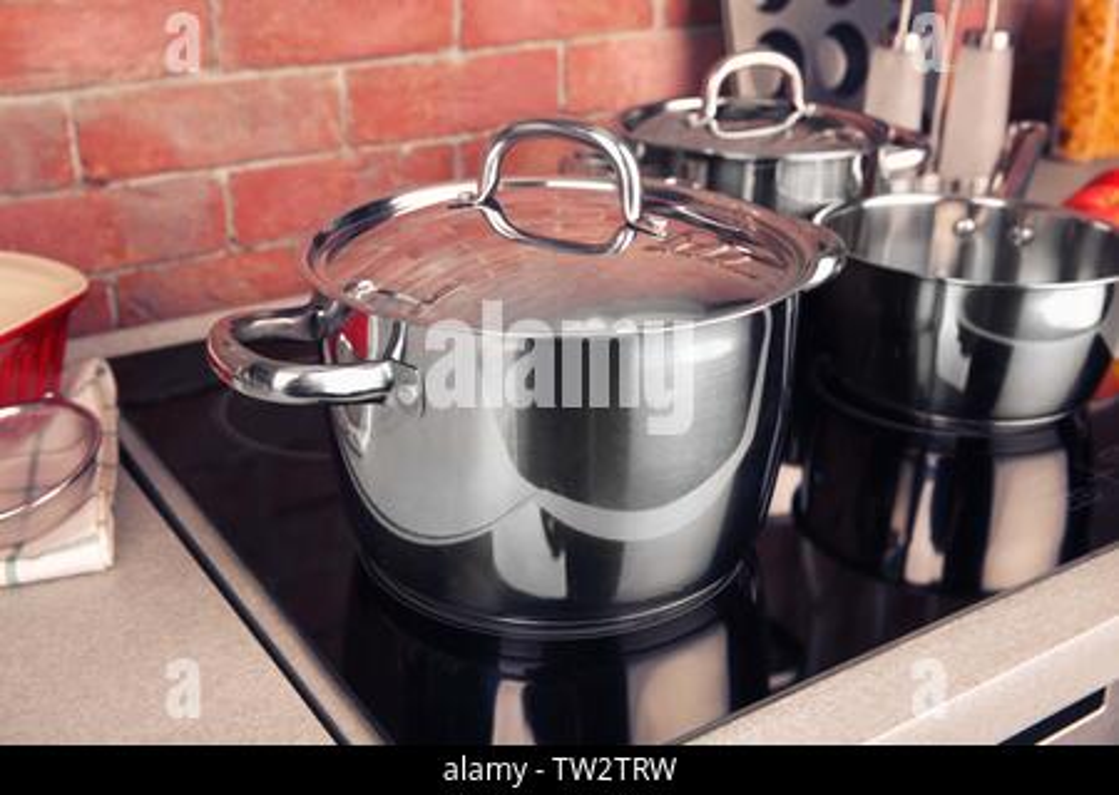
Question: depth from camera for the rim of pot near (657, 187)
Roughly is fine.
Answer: Around 98 centimeters.

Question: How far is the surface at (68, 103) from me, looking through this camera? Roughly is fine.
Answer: Around 114 centimeters.

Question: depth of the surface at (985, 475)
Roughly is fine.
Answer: Around 104 centimeters.

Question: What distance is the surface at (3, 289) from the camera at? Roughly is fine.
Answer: Around 106 centimeters.

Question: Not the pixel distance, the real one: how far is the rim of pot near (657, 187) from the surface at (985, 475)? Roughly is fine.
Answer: Around 23 centimeters.

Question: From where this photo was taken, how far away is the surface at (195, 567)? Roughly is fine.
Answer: Around 94 centimeters.

